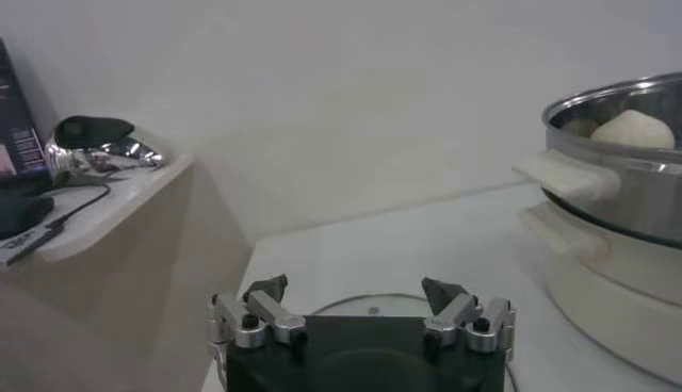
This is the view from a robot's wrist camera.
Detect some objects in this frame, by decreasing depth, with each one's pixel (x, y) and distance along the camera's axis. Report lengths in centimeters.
black plastic object: [74, 132]; 58.1 cm
black plastic object: [18, 215]; 42.7 cm
white steamed bun: [634, 128]; 37.1 cm
white electric steamer pot: [611, 218]; 28.7 cm

